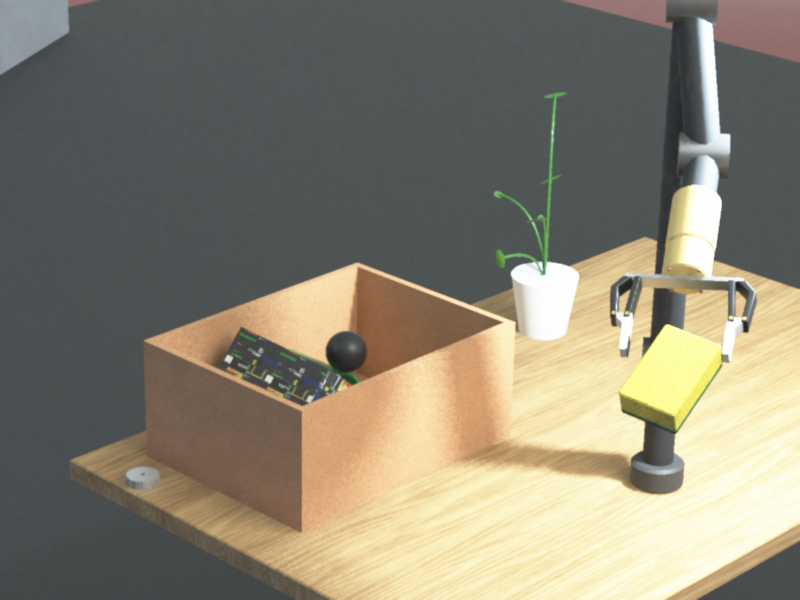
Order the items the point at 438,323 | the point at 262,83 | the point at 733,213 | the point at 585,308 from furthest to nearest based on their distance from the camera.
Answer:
1. the point at 262,83
2. the point at 733,213
3. the point at 585,308
4. the point at 438,323

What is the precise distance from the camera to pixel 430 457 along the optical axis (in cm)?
301.7

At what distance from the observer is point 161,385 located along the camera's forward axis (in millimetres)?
2990

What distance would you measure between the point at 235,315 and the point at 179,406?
17.8 cm

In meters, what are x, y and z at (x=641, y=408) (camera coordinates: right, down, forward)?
(0.263, 0.118, 2.478)

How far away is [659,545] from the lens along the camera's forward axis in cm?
285.4

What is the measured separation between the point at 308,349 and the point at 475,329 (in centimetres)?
25.8

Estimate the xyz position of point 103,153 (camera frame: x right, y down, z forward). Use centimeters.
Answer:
(-89.6, -44.3, 686.9)

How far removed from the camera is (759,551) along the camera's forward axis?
2865mm

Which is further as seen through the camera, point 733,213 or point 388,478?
point 733,213

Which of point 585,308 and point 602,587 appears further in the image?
point 585,308

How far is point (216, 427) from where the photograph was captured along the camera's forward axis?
9.616 feet

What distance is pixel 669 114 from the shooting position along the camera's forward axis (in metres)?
2.735

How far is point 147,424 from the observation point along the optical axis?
9.958ft

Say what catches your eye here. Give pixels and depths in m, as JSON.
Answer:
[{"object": "sponge", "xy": [670, 379], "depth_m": 2.483}, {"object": "gear", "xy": [142, 478], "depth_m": 2.969}]

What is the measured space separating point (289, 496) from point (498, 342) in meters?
0.383

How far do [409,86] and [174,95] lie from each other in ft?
2.561

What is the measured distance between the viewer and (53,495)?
15.837 feet
